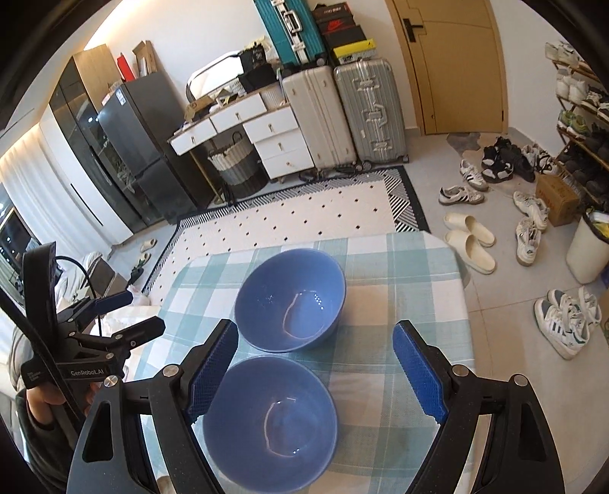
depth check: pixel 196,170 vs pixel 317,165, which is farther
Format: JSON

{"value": "pixel 196,170"}

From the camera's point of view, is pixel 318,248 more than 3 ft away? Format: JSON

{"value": false}

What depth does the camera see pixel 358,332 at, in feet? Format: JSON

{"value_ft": 1.3}

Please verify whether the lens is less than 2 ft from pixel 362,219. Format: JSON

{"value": false}

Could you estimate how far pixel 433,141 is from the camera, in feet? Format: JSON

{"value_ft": 6.0}

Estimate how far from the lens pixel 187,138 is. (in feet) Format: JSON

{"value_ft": 5.5}

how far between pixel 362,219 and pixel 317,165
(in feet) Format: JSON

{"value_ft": 2.5}

